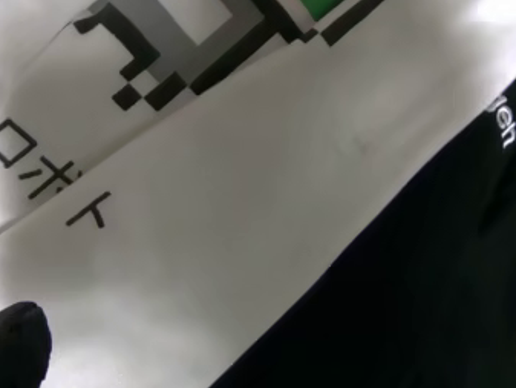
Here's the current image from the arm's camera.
* **sideways alignment to the soft black garment seen at (392, 350) (centimeters; count right as positive):** +4
* **depth of the soft black garment seen at (392, 350) (centimeters):** 17
